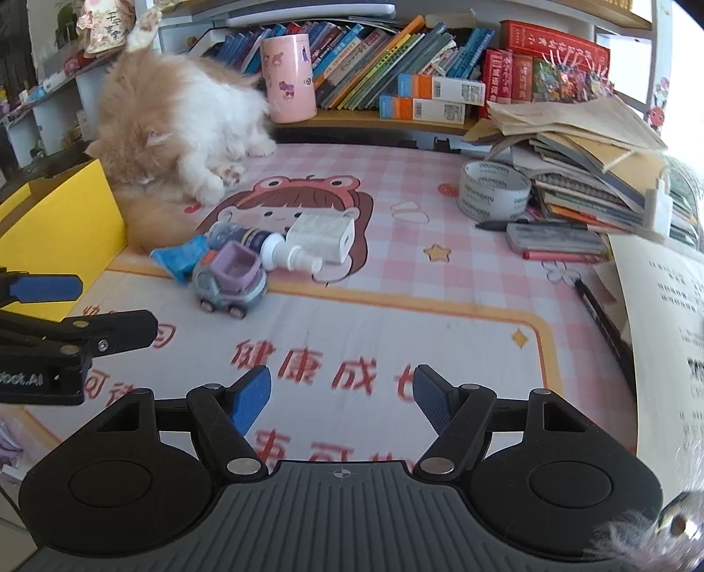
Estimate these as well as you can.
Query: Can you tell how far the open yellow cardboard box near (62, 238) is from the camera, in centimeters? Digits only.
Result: 24.5
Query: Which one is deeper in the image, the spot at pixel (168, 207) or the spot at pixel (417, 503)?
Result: spot at pixel (168, 207)
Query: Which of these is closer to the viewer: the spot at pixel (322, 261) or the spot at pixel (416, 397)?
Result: spot at pixel (416, 397)
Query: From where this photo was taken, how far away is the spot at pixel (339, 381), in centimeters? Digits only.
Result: 20.3
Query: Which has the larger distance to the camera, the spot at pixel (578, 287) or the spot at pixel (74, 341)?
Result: spot at pixel (578, 287)
